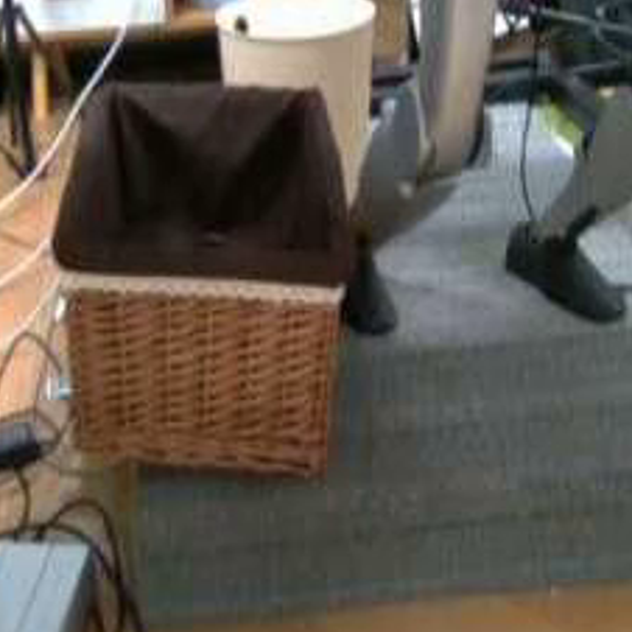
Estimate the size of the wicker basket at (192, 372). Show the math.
Physical size ≈ 28.7 cm
Edges: (70, 364), (333, 382)
Apparent size = √((333 - 70)² + (382 - 364)²) = 264 px
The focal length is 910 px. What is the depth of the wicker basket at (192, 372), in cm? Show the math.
Distance = focal length · physical size / apparent size = 910 · 28.7 / 264 = 98.9 cm
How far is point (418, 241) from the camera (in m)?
1.446
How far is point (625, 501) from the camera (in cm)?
102.4
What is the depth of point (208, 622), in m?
1.043
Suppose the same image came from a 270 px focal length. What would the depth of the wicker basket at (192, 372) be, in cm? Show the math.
Distance = focal length · physical size / apparent size = 270 · 28.7 / 264 = 29.4 cm
